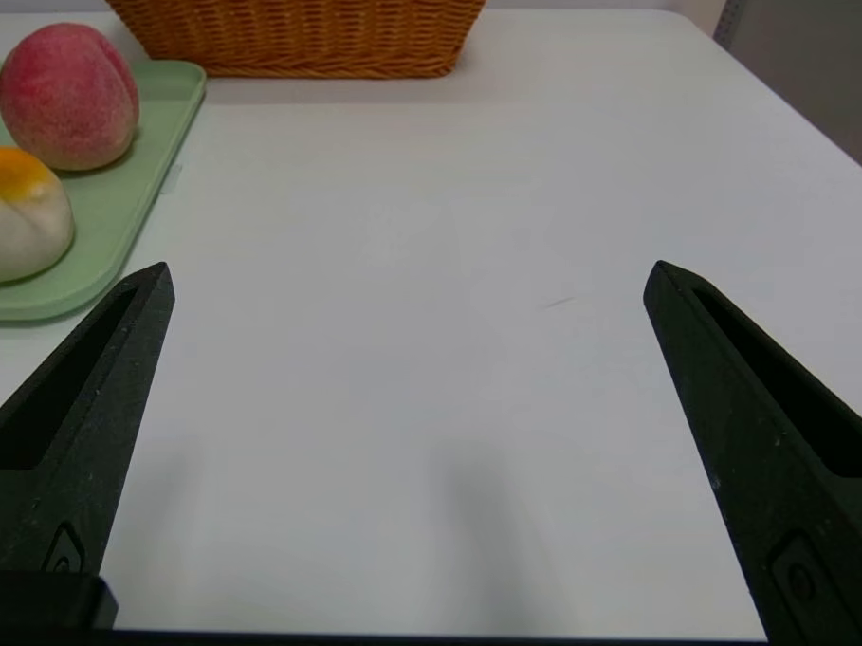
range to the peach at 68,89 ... 312mm.
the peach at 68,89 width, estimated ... 71mm.
